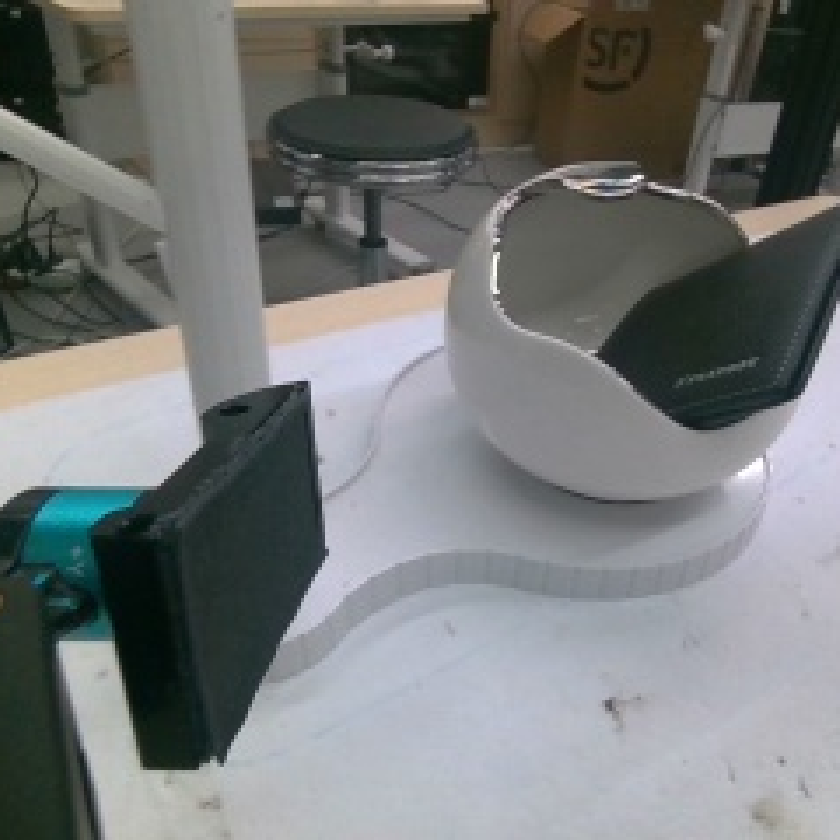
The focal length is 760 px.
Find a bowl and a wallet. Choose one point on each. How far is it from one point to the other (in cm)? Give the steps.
Bowl: pixel (558, 404), depth ≈ 24.0 cm
Wallet: pixel (740, 323), depth ≈ 25.1 cm
Difference across the image ≈ 6.6 cm
Depth difference = 25.1 - 24.0 = 1.1 cm
Total distance = sqrt(difference across the image^2 + depth difference^2) = sqrt(6.6^2 + 1.1^2) = 6.7 cm
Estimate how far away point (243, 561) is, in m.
0.079
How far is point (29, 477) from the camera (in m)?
0.287
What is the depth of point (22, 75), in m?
2.115
